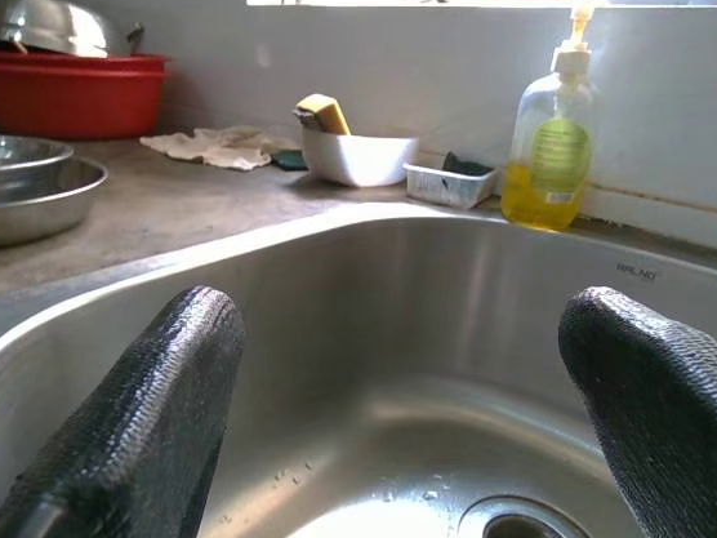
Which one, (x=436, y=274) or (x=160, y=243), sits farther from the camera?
(x=436, y=274)

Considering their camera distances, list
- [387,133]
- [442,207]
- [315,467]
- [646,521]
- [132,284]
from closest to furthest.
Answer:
[646,521]
[132,284]
[315,467]
[442,207]
[387,133]

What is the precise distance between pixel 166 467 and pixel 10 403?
0.657 ft

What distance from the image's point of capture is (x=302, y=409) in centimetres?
43.0

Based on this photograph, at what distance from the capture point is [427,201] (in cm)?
50.6

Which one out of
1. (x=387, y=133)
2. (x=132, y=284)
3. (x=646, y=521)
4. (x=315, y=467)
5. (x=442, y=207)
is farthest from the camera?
(x=387, y=133)

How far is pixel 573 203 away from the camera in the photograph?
45.0 cm

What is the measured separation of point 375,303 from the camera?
18.05 inches

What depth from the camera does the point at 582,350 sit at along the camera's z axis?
3.66 inches

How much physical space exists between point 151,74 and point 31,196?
1.437 feet

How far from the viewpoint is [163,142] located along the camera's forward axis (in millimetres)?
686

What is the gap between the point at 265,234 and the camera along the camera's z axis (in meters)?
0.383

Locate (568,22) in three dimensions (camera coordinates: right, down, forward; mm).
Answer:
(185, -217, 459)

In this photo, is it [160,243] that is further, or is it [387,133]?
[387,133]

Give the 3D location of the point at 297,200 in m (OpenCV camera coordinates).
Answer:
(-0.056, -0.063, 0.480)

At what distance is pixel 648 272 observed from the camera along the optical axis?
16.35 inches

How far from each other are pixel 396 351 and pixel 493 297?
3.99 inches

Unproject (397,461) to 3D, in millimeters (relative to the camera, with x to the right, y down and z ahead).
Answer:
(34, 165, 453)

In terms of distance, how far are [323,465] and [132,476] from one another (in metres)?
0.392

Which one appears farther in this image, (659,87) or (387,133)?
(387,133)

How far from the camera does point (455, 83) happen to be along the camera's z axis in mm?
542

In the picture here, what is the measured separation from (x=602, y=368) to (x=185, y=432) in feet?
0.217

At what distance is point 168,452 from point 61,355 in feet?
0.726
